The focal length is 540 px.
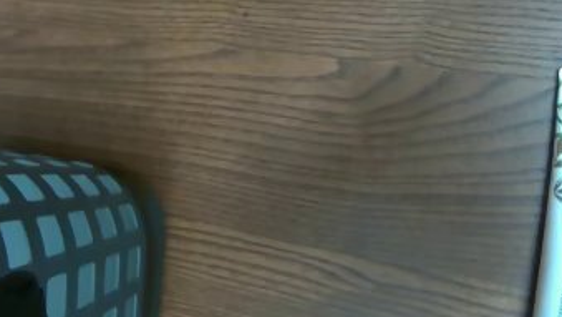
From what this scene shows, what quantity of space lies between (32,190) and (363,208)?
0.612 feet

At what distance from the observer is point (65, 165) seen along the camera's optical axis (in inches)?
13.21

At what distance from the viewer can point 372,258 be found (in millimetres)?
339

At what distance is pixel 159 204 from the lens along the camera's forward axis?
0.398 meters

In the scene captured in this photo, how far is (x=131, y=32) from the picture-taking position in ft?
1.311

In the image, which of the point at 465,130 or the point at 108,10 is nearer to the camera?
the point at 465,130

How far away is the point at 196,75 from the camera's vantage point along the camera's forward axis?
1.248 ft

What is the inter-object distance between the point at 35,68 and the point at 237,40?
0.180 meters

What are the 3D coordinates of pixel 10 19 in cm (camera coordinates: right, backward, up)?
(-21.9, -44.5, 11.4)

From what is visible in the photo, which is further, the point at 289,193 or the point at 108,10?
the point at 108,10

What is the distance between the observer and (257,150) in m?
0.365

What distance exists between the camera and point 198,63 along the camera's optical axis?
0.379 m

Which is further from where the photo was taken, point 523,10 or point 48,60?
point 48,60

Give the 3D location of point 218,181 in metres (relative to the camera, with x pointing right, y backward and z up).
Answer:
(-0.043, -0.379, -0.015)

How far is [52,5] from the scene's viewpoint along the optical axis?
428 mm

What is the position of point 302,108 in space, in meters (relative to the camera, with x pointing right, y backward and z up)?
(0.015, -0.351, 0.033)

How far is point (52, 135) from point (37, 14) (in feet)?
0.320

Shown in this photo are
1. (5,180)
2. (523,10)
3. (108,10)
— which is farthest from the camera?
(108,10)

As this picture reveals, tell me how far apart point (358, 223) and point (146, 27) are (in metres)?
0.207

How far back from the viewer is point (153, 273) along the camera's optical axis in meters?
0.404

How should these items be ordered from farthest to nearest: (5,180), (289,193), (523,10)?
(289,193), (523,10), (5,180)

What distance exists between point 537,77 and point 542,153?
4.4cm

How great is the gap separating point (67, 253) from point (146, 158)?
0.413ft
